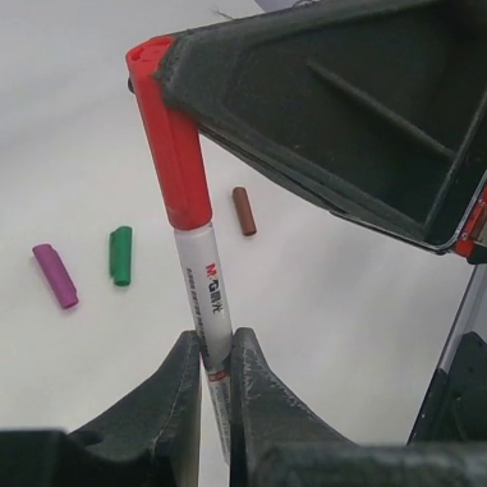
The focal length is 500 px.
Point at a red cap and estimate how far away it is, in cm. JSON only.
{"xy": [173, 139], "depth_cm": 10.2}
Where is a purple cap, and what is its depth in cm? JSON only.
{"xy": [54, 270], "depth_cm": 29.9}
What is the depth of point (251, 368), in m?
0.109
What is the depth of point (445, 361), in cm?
47.4
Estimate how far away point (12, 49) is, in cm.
36.9
